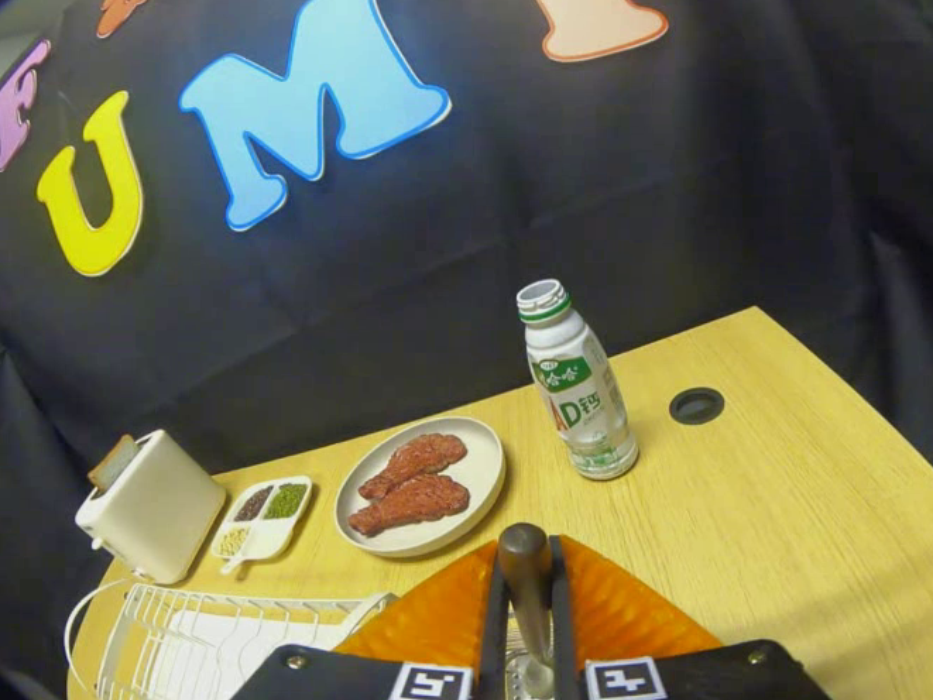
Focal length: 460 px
1. If the bottle near (569,367) tows the white toaster behind it, which way is the pair heading in the image, right or left?
Right.
2. When the white toaster is spotted before the bottle near (569,367) during a straight side-to-side glance across the photo, toward which side, right or left, is the glance moving?
Right.
3. When handing tools across in bottom-to-top image order, which of the white toaster or the bottle near (569,367) passes over first?
The white toaster.
4. Cropping in from just one edge, from which edge, top or bottom, would the white toaster survive longer than the bottle near (569,367)?
Top.
